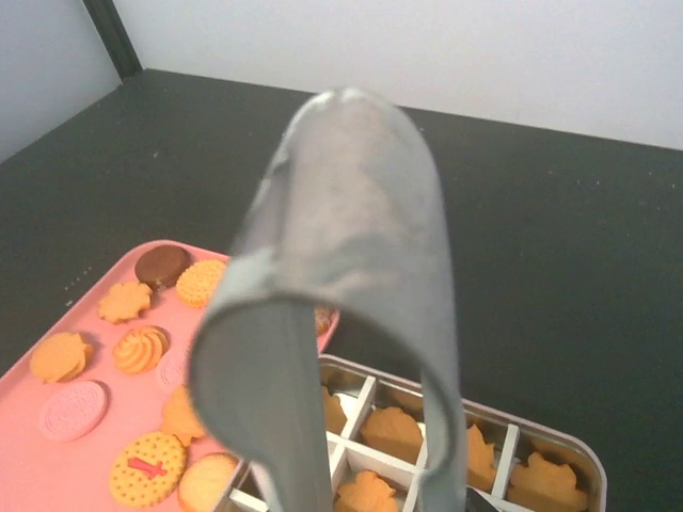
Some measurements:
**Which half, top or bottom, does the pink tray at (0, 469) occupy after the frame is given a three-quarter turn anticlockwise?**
top

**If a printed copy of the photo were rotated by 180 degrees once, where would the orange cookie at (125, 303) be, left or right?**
right

